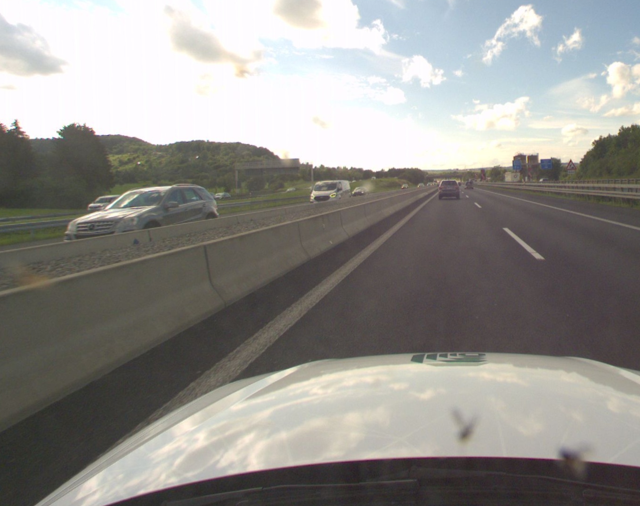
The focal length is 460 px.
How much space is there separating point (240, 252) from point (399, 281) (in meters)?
2.35

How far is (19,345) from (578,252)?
8594mm

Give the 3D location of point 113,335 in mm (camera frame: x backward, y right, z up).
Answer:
(-4721, -1674, -650)

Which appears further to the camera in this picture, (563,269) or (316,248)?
(316,248)

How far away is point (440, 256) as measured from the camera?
9.25m

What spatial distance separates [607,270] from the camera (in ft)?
22.3

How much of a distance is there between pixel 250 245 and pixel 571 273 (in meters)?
4.99

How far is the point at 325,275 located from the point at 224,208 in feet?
31.6

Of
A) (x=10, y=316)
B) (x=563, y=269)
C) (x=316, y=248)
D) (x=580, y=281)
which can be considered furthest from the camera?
(x=316, y=248)

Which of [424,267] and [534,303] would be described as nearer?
[534,303]

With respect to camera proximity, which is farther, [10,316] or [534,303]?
[534,303]

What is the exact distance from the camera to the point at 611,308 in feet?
15.7

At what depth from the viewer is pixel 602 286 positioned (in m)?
5.77

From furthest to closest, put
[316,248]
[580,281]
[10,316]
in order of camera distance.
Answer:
[316,248]
[580,281]
[10,316]

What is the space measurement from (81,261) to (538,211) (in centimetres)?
1870

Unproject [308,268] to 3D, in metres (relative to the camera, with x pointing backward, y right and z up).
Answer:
(-8.73, -0.12, -0.27)

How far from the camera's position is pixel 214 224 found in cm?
1189

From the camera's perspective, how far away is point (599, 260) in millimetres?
7467

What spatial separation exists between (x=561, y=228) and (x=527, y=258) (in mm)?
5598

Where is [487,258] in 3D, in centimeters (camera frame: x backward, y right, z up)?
(-852, 325, -18)

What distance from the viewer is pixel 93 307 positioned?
463 centimetres

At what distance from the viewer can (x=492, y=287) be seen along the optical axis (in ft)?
20.7

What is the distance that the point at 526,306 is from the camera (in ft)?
17.1
